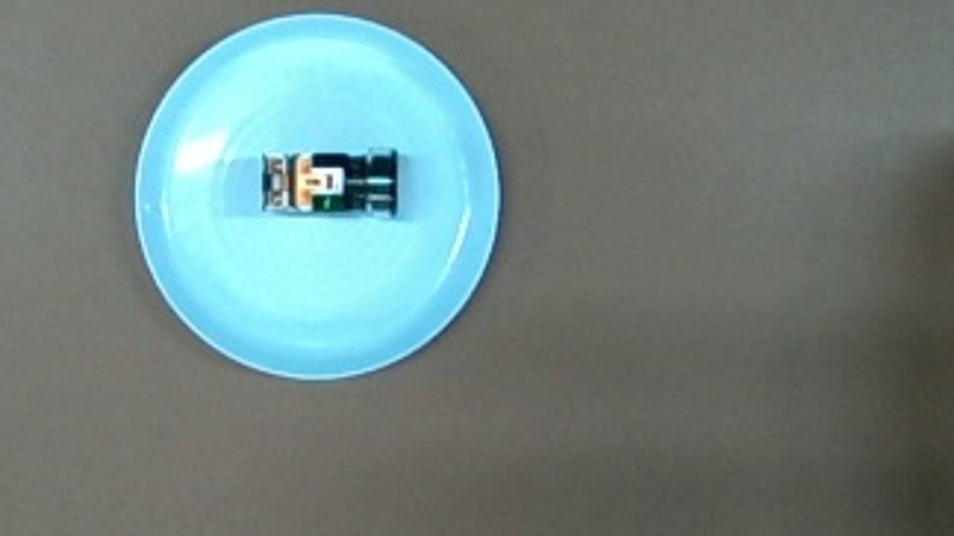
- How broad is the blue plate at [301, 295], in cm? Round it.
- about 19 centimetres
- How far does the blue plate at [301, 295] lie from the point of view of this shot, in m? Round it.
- about 0.60 metres
